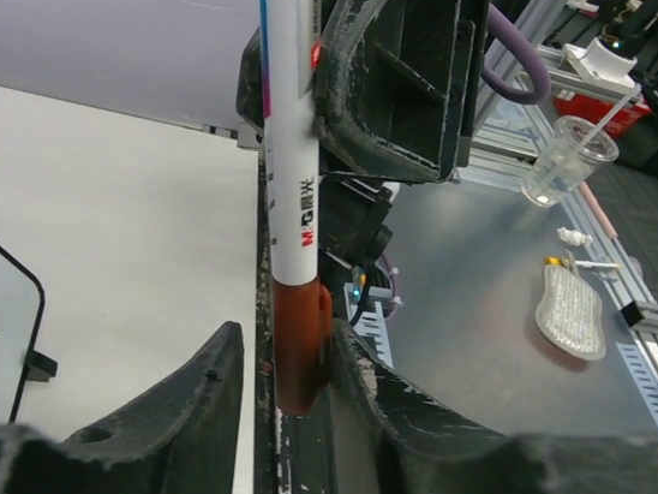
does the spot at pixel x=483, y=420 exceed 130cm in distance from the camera No
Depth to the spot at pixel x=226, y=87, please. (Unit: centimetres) Approximately 73.1cm
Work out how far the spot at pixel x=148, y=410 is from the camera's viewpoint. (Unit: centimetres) Approximately 8.1cm
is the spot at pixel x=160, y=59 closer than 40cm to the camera No
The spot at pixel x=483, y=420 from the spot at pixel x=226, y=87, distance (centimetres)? Approximately 54.1cm
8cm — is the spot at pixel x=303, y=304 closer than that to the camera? No
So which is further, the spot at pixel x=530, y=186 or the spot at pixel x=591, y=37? The spot at pixel x=591, y=37
